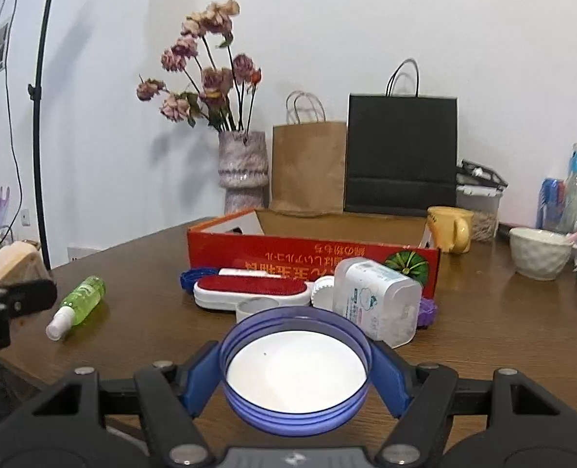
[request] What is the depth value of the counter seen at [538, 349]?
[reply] around 286 mm
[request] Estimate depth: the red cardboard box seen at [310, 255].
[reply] around 439 mm
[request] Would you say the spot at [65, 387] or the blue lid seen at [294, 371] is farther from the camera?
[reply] the blue lid seen at [294, 371]
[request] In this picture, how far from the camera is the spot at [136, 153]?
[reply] around 1165 mm
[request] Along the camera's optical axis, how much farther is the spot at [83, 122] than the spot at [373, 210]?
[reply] around 415 mm
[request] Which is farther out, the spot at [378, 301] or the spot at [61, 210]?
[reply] the spot at [61, 210]
